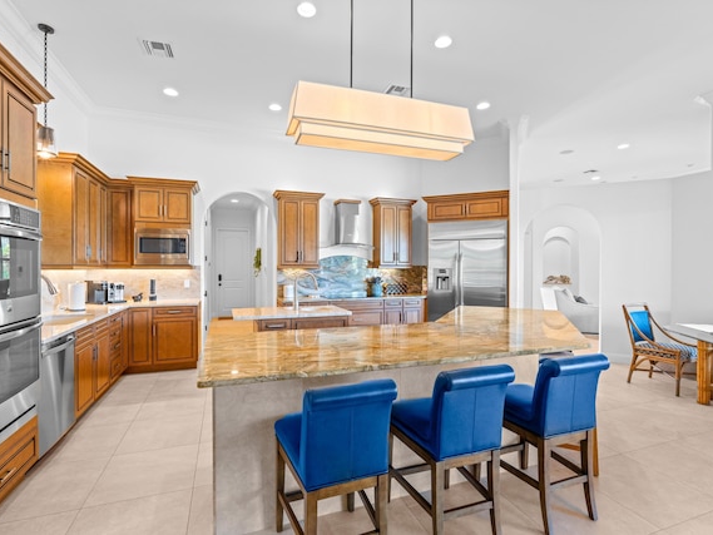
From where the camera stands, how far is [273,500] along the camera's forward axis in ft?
6.66

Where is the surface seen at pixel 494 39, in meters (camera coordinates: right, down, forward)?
(1.20, -2.00, 3.50)

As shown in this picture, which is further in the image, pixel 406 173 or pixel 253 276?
pixel 253 276

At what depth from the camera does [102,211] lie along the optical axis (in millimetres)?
4649

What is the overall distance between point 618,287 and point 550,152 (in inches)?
92.9

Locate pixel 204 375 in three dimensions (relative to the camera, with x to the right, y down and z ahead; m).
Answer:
(-0.62, 0.44, 1.60)

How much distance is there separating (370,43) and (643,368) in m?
5.12

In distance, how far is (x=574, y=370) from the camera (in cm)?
196

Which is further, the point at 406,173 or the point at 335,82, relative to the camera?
the point at 406,173

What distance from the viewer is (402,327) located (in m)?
2.89

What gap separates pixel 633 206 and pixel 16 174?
6991 millimetres

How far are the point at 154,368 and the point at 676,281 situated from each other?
22.2 ft

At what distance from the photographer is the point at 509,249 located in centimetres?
547

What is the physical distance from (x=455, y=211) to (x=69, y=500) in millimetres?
5292

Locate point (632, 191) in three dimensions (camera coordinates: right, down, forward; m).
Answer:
(4.00, -1.11, 5.85)

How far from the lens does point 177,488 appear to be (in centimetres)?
245

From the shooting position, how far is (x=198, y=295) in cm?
559

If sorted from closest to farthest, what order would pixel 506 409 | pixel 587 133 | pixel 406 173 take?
pixel 506 409
pixel 587 133
pixel 406 173

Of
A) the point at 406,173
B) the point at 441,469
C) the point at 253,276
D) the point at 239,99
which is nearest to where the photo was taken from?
the point at 441,469

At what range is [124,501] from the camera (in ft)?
7.56

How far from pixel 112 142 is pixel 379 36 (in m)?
3.81

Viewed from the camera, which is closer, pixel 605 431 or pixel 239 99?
pixel 605 431

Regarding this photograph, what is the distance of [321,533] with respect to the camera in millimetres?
2035
